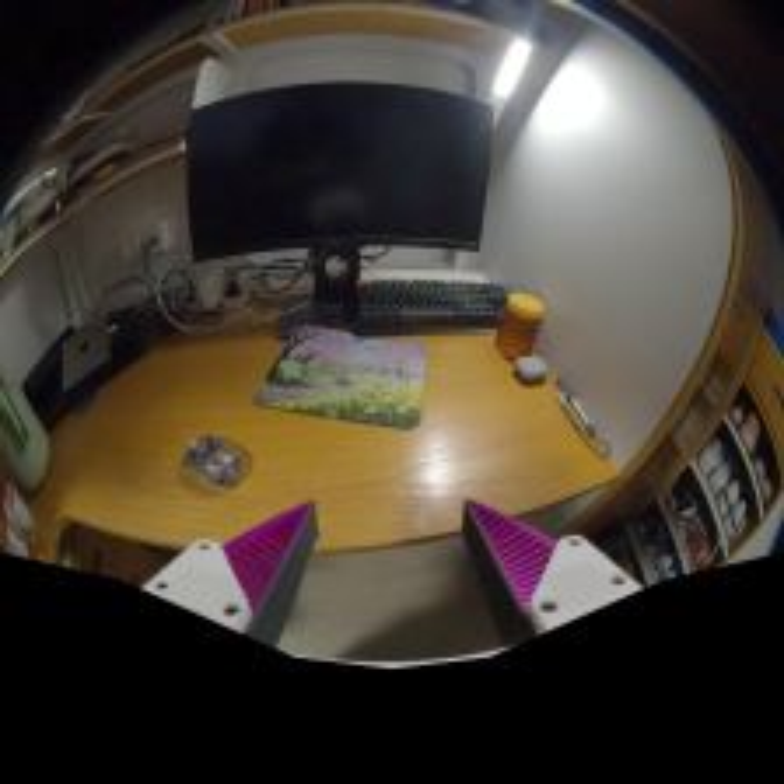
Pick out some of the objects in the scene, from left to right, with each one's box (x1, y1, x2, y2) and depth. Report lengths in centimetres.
black computer monitor: [189, 84, 494, 262]; 38.8 cm
floral mouse pad: [256, 326, 424, 427]; 51.2 cm
black keyboard: [354, 280, 508, 332]; 59.3 cm
orange jar yellow lid: [508, 294, 542, 318]; 53.1 cm
silver pen: [556, 378, 595, 438]; 49.6 cm

